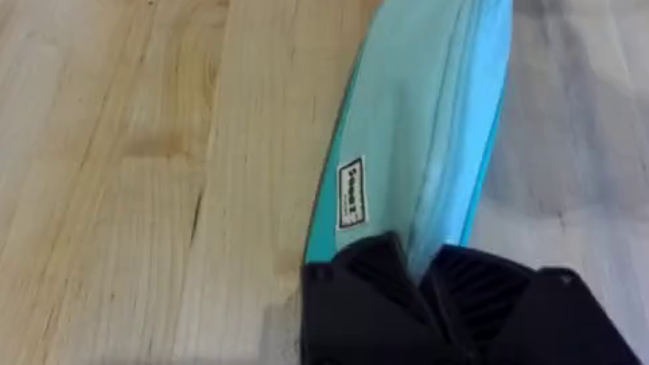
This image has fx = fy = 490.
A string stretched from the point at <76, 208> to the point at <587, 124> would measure 31.7cm.
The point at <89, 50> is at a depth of 29.7cm.
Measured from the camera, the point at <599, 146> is 32.6cm away.
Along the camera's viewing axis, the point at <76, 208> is 25.1cm out.
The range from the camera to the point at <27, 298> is 22.7cm.
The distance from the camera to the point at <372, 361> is 10.7cm.
